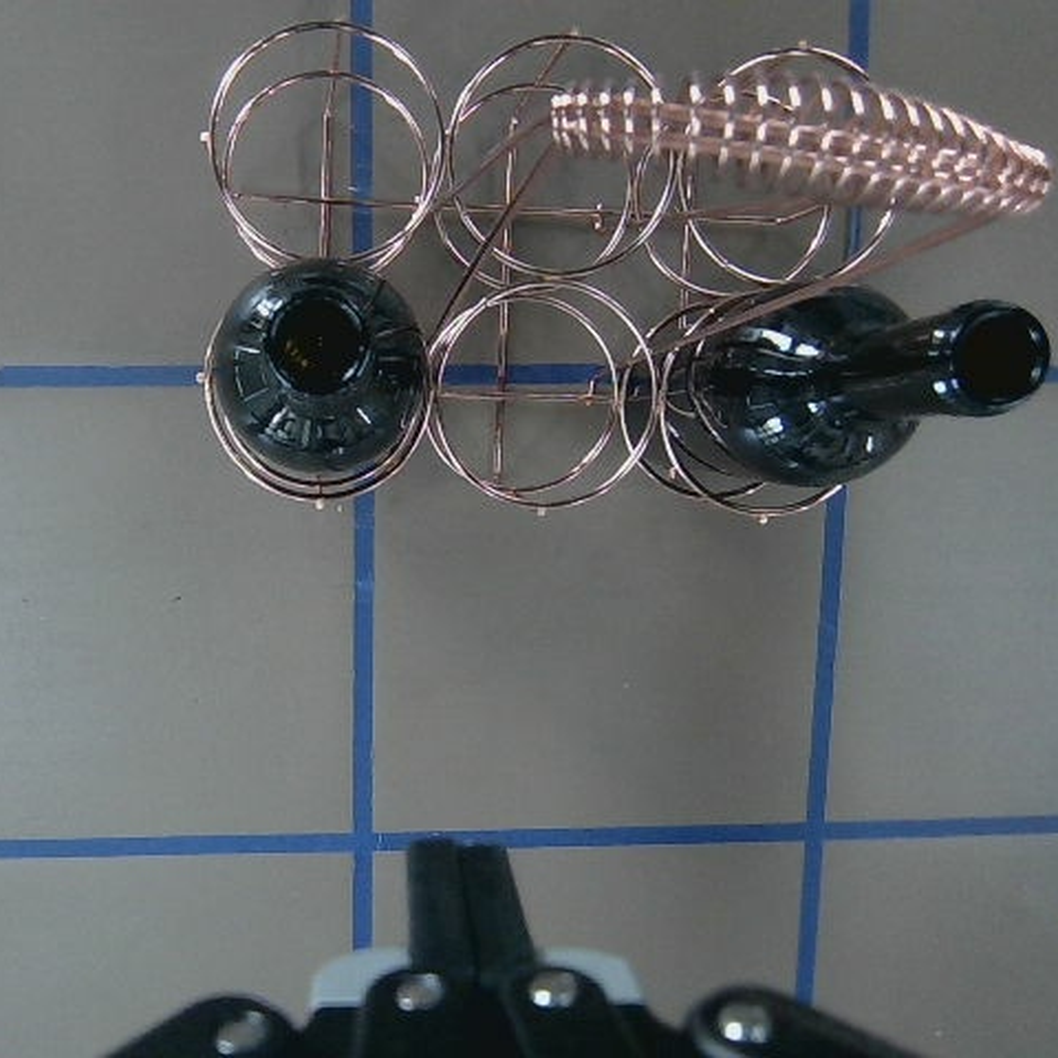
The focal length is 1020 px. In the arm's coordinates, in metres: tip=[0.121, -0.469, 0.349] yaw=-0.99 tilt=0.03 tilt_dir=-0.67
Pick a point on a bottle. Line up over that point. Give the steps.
Bottle: pixel (818, 386)
Going straight down, the gripper lands at: (383, 587)
Gap right in the picture ≈ 0.134 m
Gap up in the picture ≈ 0.088 m
Picture right, in the arm's axes = (cos(yaw), sin(yaw)) = (cos(-0.99), sin(-0.99)) = (0.549, -0.836)
Picture up, in the arm's axes = (-sin(yaw), cos(yaw)) = (0.836, 0.549)
Move = gap right × picture right + gap up × picture up = 0.134 × (0.549, -0.836) + 0.088 × (0.836, 0.549) = (0.147, -0.064) m
Goal = tip + move = (0.121, -0.469) + (0.147, -0.064) = (0.268, -0.533) m
Distance to move = √(0.147² + (-0.064)²) = 0.160 m
Already lined up (within 0.02 m)? 0.160 ≥ 0.02, so no
